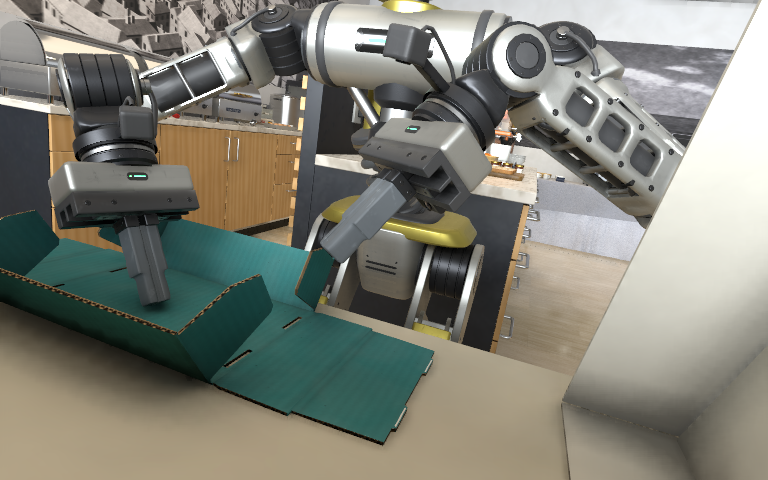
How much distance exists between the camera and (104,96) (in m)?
0.40

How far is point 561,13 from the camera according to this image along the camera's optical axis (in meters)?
5.41

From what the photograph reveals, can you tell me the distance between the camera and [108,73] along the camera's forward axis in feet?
1.31

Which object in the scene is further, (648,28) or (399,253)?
(648,28)

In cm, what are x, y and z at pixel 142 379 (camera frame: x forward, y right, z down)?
(30.6, -17.3, 10.0)

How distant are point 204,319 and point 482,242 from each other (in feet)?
3.48

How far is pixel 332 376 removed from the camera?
0.34 meters

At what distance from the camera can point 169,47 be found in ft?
10.46

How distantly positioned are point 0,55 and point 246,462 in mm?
2700

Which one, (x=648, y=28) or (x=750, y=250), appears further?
(x=648, y=28)

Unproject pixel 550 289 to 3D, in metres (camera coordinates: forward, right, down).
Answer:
(3.413, 1.327, 0.395)

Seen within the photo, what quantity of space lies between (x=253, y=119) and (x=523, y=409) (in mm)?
3347

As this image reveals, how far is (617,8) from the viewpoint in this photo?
204.86 inches

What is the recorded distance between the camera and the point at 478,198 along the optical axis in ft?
4.07

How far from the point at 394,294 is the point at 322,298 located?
5.45 inches

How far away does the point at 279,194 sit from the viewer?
12.381ft

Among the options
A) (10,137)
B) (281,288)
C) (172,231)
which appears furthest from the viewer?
(10,137)

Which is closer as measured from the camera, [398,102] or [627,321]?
[627,321]

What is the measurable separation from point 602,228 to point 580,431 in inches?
202.77

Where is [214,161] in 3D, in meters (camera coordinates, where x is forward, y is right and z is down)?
(2.922, -1.157, -0.536)

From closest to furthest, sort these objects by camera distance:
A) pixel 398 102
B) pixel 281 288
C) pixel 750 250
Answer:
pixel 750 250
pixel 281 288
pixel 398 102

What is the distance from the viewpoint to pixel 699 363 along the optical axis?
10.81 inches

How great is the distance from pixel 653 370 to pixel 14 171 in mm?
2641
